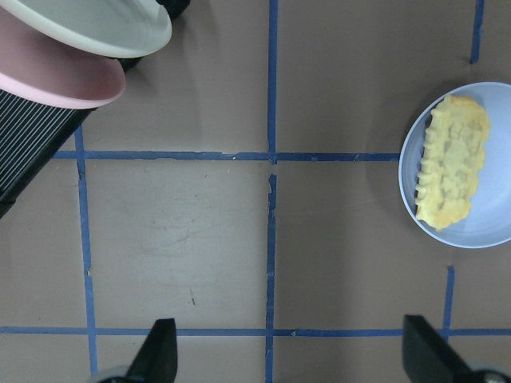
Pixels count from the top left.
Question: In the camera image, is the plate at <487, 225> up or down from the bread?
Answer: down

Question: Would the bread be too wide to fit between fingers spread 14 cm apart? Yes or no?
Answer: no

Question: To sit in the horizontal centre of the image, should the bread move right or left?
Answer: left

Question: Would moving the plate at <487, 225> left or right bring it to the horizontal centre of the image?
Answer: left

